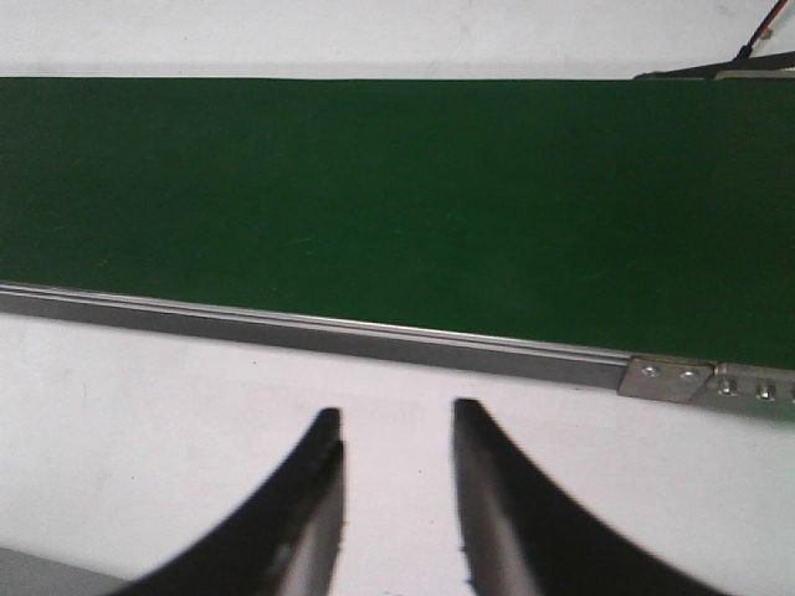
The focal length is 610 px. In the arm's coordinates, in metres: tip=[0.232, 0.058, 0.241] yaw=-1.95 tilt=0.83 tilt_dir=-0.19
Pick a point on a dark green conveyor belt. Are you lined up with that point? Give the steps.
Dark green conveyor belt: at (600, 214)
Where the gripper would land if lowered vertically: (484, 521)
Gap right in the image ~ 0.067 m
Gap up in the image ~ 0.135 m
Image right, in the arm's axes = (cos(yaw), sin(yaw)) = (cos(-1.95), sin(-1.95)) = (-0.370, -0.929)
Image up, in the arm's axes = (-sin(yaw), cos(yaw)) = (0.929, -0.370)
Move = gap right * image right + gap up * image up = 0.067 * (-0.370, -0.929) + 0.135 * (0.929, -0.370) = (0.101, -0.112) m
Target = tip + move = (0.232, 0.058) + (0.101, -0.112) = (0.333, -0.054) m
Distance to move = sqrt(0.101**2 + (-0.112)**2) = 0.151 m
Lined up (within 0.02 m)? 0.151 >= 0.02, so no
